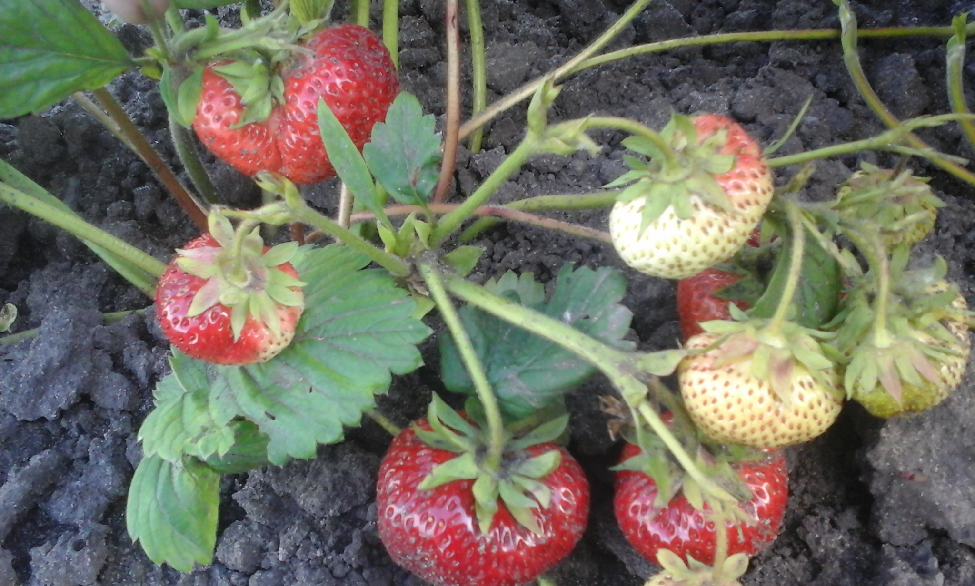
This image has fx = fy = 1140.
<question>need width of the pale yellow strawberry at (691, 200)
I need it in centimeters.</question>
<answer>~2.9 centimeters.</answer>
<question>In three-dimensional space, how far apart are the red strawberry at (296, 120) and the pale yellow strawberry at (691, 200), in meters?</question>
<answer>~0.080 meters.</answer>
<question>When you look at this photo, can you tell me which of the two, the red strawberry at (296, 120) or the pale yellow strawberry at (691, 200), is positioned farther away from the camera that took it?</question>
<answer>The red strawberry.</answer>
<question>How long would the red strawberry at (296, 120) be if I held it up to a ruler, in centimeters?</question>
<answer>~3.9 centimeters.</answer>
